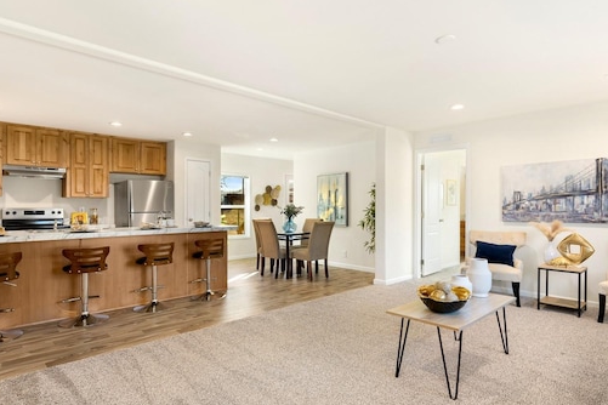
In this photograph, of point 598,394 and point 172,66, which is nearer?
point 598,394

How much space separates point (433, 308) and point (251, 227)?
6.43 meters

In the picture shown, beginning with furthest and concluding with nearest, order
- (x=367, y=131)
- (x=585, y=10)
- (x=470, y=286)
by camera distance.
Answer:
(x=367, y=131) > (x=470, y=286) > (x=585, y=10)

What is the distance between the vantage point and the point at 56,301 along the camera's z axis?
402cm

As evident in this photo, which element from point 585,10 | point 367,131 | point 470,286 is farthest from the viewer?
point 367,131

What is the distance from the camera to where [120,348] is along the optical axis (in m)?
3.20

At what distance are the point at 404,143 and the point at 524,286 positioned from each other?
2637mm

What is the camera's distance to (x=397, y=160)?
5.84 meters

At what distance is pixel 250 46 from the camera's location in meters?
2.87

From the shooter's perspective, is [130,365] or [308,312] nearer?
[130,365]

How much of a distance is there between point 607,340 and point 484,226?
2.19 metres

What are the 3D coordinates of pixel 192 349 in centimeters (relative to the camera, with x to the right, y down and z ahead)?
(-93, 123, 315)

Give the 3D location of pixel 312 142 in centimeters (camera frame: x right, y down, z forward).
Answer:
(16, -110, 697)

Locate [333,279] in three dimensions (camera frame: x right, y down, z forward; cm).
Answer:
(47, 126, 617)

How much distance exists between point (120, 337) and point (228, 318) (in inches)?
41.3

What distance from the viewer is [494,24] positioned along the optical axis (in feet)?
8.25

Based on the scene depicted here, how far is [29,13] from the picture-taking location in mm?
2381

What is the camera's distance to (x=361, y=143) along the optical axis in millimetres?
7083

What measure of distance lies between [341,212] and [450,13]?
206 inches

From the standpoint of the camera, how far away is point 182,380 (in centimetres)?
260

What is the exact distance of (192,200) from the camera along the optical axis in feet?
22.9

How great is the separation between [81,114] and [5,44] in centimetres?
220

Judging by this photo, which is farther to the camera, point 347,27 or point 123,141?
point 123,141
